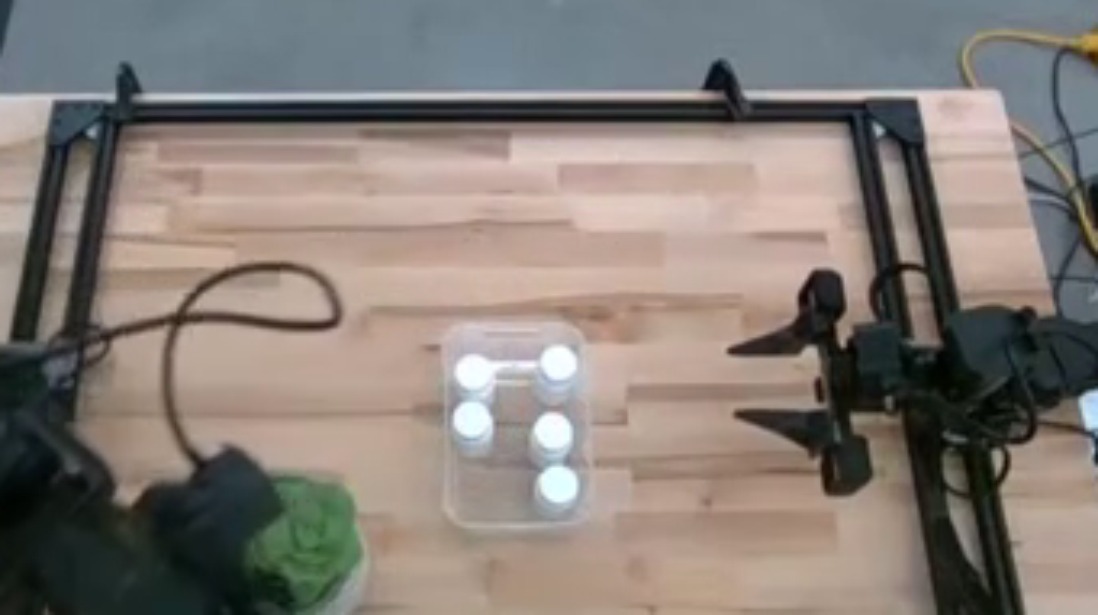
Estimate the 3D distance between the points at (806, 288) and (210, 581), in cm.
57.5
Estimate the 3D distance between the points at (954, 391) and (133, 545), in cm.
66.4
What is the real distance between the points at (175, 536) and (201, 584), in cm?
3.6
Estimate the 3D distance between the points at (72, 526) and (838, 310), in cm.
64.0
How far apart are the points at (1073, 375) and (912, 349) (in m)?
0.128
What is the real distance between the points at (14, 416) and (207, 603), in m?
0.160
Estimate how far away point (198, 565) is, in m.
0.582
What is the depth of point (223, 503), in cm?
58.6
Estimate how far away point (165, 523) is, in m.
0.578
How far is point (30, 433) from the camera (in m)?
0.516
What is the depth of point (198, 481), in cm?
61.2
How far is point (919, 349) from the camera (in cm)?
86.0
